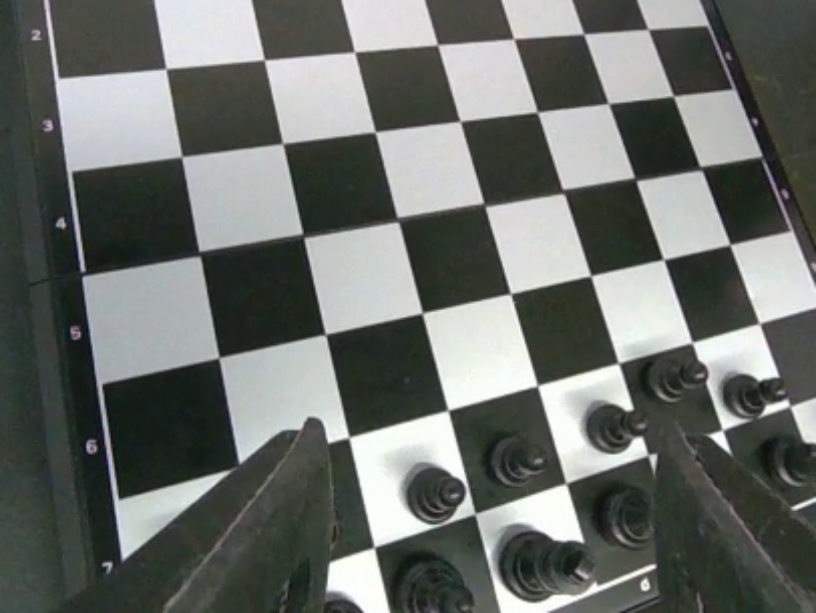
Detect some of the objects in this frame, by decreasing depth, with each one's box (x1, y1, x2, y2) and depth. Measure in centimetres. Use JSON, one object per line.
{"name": "black chess piece", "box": [724, 374, 788, 418], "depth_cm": 27.3}
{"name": "black chess piece", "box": [643, 352, 709, 404], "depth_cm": 26.6}
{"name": "black chess piece", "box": [585, 404, 649, 454], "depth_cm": 25.3}
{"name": "black chess piece", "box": [597, 484, 653, 551], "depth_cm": 24.2}
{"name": "black chess piece", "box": [488, 436, 549, 486], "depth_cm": 23.8}
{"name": "black chess piece", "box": [498, 531, 595, 603], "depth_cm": 22.8}
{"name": "black chess piece", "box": [406, 466, 466, 525], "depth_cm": 22.3}

